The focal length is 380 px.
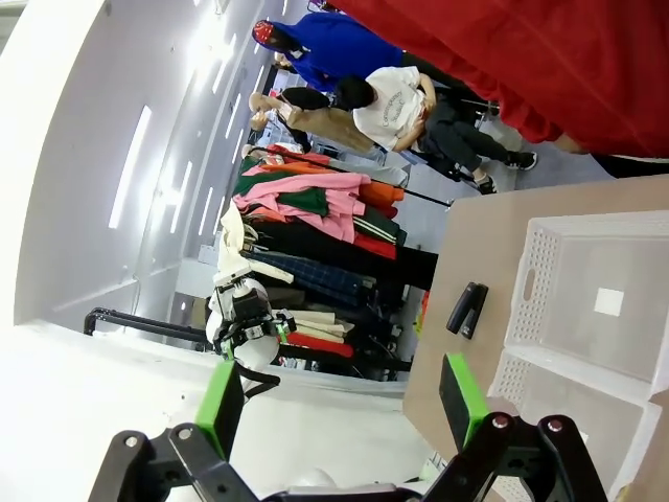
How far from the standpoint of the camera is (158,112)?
294.2cm

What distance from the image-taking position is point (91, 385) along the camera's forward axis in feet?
4.674

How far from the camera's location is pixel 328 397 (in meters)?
1.940

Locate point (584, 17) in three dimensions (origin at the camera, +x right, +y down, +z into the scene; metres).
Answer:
(0.271, -0.260, 0.286)

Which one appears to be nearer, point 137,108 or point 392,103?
point 392,103

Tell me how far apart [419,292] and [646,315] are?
8.062ft

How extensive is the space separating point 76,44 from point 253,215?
51.42 inches

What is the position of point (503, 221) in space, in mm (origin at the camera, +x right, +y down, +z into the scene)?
(353, -75, 744)

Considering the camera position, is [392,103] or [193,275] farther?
[193,275]

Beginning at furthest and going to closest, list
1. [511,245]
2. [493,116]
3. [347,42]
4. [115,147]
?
[115,147] → [493,116] → [347,42] → [511,245]

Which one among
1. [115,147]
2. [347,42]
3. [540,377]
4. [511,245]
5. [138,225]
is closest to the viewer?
[540,377]

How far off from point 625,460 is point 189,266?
561.1 cm

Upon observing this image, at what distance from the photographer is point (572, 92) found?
0.404 m

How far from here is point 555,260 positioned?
56.0 cm

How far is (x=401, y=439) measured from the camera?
77.30 inches

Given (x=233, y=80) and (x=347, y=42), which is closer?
(x=347, y=42)

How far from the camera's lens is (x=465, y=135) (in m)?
1.777

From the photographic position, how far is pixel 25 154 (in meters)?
1.323

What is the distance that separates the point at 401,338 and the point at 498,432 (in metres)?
2.918

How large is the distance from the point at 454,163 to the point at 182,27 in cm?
256.2

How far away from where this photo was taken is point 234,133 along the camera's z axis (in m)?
5.722

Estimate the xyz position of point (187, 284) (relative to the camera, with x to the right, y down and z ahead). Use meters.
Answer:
(-2.180, 0.417, 5.301)

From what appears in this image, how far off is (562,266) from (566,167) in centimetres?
136.7
